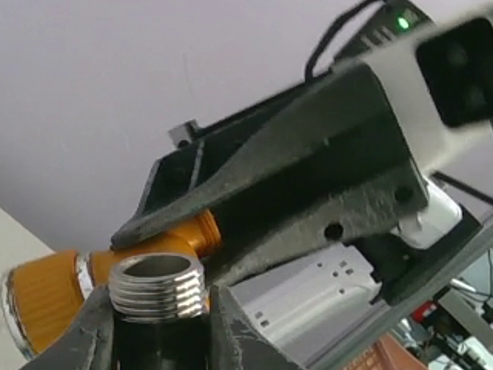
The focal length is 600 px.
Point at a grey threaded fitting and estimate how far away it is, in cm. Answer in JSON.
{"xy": [157, 287], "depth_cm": 12.4}
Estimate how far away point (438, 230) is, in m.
0.562
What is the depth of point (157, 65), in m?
0.788
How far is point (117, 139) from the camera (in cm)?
82.7
